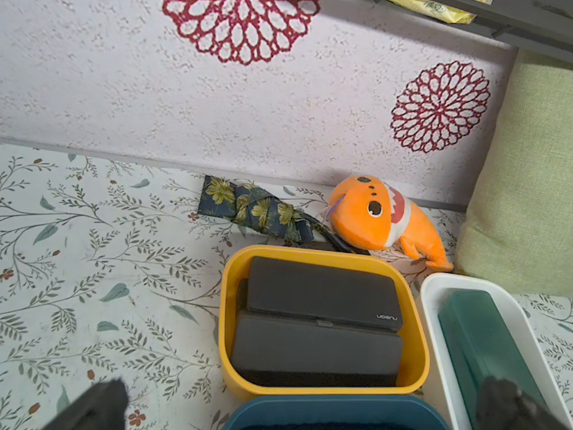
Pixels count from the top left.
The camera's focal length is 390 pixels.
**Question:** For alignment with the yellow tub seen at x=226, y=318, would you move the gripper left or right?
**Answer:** Left.

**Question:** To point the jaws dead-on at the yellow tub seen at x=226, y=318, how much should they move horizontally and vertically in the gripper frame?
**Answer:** Left by 9.5 centimeters, down by 23.1 centimeters.

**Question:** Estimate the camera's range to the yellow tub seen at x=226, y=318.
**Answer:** 42.7 centimeters.

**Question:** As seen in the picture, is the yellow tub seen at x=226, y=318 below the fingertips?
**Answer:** No.

